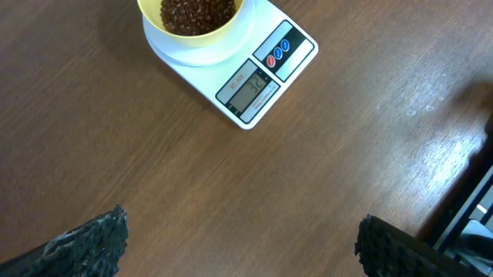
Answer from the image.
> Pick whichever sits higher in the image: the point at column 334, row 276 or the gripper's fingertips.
The gripper's fingertips are higher in the image.
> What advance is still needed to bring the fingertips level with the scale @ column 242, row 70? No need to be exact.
0.25 meters from the fingertips.
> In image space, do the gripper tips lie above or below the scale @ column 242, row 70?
In the picture, the gripper tips are below the scale @ column 242, row 70.
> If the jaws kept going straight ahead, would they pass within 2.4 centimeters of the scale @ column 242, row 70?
yes
